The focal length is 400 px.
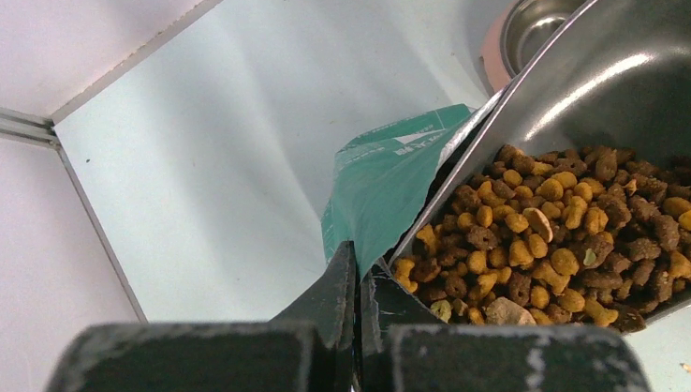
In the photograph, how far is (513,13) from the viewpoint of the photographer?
0.426m

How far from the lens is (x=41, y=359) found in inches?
17.90

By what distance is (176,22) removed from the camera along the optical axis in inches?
23.04

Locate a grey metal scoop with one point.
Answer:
(640, 78)

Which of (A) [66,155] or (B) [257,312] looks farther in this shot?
(A) [66,155]

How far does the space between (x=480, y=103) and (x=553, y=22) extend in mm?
117

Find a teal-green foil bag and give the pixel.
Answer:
[383, 176]

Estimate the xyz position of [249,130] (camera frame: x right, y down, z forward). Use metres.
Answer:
(-0.126, -0.086, 0.542)

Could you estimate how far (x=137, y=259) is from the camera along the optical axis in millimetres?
564

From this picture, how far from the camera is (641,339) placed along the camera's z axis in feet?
1.361

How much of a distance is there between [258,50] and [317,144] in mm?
157

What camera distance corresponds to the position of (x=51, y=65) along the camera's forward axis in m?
0.548

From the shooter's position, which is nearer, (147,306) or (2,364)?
(2,364)

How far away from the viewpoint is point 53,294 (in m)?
0.509

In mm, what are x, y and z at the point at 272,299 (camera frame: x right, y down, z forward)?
(-91, 132, 514)

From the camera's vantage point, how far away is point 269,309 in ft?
1.688

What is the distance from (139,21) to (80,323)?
401 mm

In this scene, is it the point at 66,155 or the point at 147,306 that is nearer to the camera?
the point at 147,306

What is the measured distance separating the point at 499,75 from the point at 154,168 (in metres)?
0.463
